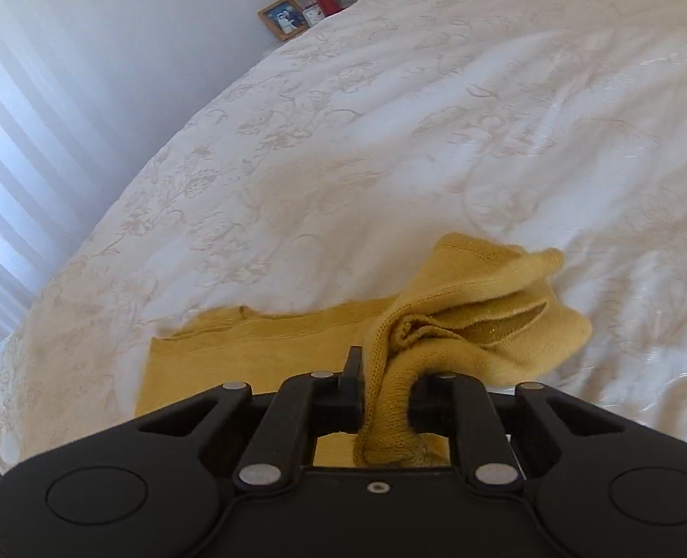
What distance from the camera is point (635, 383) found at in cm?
16.6

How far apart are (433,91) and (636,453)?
0.412 metres

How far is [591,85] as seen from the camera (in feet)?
0.932

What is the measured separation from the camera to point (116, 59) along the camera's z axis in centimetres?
105.8

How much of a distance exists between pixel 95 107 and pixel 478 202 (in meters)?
1.338

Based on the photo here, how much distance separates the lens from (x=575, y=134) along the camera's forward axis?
27.3 cm

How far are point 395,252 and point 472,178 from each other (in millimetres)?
88

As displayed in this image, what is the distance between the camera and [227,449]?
2.95 inches

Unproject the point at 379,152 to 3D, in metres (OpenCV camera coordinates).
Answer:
(0.033, -0.121, 0.372)

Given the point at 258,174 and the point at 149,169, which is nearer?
the point at 258,174

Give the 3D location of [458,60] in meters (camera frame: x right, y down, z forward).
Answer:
(0.130, -0.255, 0.402)

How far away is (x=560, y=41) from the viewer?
329 millimetres

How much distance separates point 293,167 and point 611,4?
477mm

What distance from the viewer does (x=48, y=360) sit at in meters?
0.489

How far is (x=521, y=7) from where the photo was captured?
0.446 meters

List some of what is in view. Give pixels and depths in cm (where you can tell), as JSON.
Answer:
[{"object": "bedspread", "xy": [537, 100], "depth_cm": 31.0}, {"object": "yellow garment", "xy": [483, 309]}]

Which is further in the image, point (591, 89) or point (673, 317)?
point (591, 89)

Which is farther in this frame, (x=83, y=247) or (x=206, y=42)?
(x=206, y=42)
